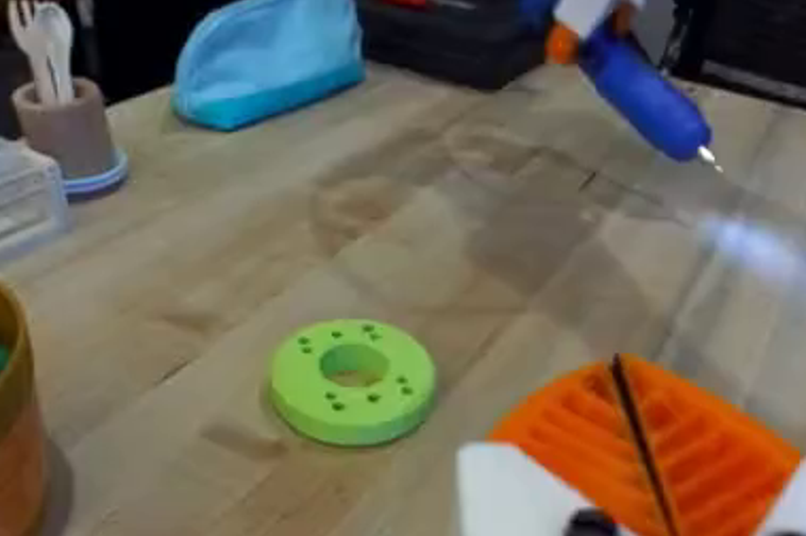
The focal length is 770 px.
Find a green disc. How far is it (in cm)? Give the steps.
Location: (351, 373)
Opposite edges: (271, 382), (434, 382)
Apparent size = 434 - 271 = 163 px
Physical size ≈ 8.6 cm
Depth = focal length · physical size / apparent size = 770 · 8.6 / 163 = 40.6 cm
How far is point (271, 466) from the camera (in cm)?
38.0
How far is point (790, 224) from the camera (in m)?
0.638
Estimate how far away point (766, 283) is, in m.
0.557
